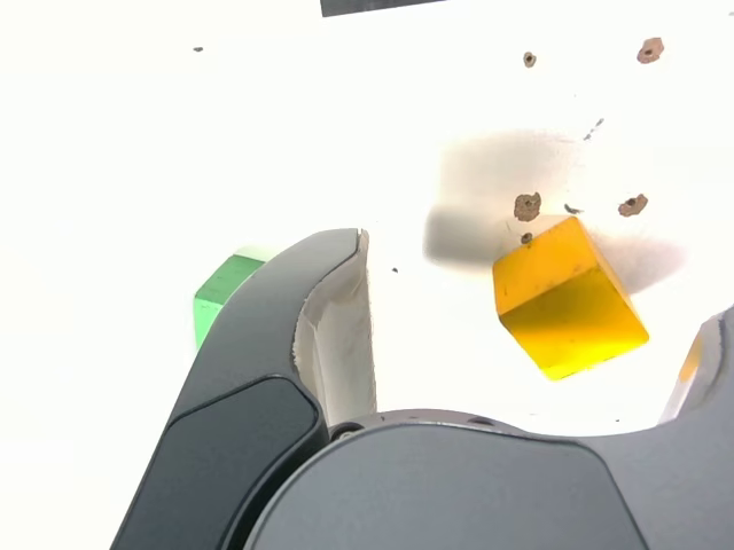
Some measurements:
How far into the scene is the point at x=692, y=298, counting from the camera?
Maybe 19 cm.
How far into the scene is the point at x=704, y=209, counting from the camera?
Maybe 17 cm.
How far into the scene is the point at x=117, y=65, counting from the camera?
Maybe 19 cm.
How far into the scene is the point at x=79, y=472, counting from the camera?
Maybe 37 cm.
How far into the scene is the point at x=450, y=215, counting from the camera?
Maybe 19 cm.
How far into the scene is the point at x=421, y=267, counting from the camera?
Maybe 21 cm.
